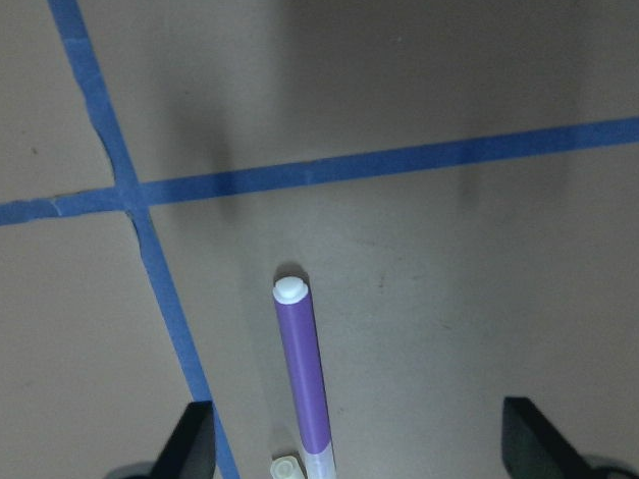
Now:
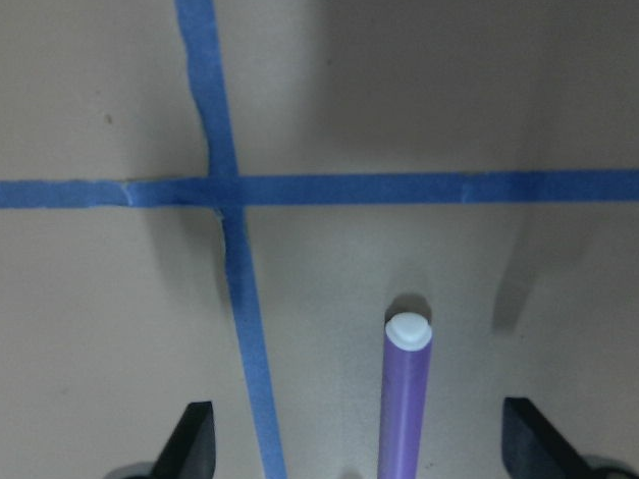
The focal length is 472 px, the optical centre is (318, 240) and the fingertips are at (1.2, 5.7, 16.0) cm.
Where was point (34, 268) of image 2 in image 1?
out of view
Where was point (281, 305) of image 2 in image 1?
[192, 284]
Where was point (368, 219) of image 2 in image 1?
[242, 206]
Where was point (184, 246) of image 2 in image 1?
[106, 244]
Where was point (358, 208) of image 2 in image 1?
[233, 198]
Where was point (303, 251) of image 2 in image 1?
[199, 237]
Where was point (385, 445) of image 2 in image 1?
[294, 390]
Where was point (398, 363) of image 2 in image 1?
[284, 315]
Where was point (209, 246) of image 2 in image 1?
[126, 241]
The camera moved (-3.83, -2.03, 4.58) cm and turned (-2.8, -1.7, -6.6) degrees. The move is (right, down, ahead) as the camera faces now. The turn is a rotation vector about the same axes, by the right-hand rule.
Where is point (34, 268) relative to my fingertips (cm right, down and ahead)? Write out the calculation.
In image 1: out of view, so can't triangulate
Estimated depth: about 16.8 cm
Right of the camera = (x - centre x) * depth / focal length = (34 - 318) * 16.8 / 472 = -10.1 cm
Down from the camera = (y - centre y) * depth / focal length = (268 - 240) * 16.8 / 472 = 1.0 cm
Offset = (right, down, depth) - fingertips = (-10.1, 1.0, 16.8) - (1.2, 5.7, 16.0) = (-11.3, -4.7, 0.8) cm
If I closed now, would that point be between the fingertips? no
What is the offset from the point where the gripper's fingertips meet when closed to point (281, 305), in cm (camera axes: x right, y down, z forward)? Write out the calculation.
In image 1: (192, 284)
Lens distortion: small
With the camera's turn undone = (192, 284) rotated by (2.8, 1.7, 6.6) degrees = (204, 247)
Disparity in x = 204 - 281 = -77 px
Pixels from centre = 204 - 318 = -114 px
Depth = (focal length * move right - pixels from centre * move ahead) / disparity = (472 * (-3.83) - (-114) * 4.58) / (-77) = (-1807.76 - (-522.12)) / (-77) = -1285.64 / (-77) = 16.7 cm
Right of the camera = (x - centre x) * depth / focal length = (281 - 318) * 16.7 / 472 = -1.3 cm
Down from the camera = (y - centre y) * depth / focal length = (305 - 240) * 16.7 / 472 = 2.3 cm
Offset = (right, down, depth) - fingertips = (-1.3, 2.3, 16.7) - (1.2, 5.7, 16.0) = (-2.5, -3.4, 0.7) cm
If I closed now, would that point be between the fingertips? no
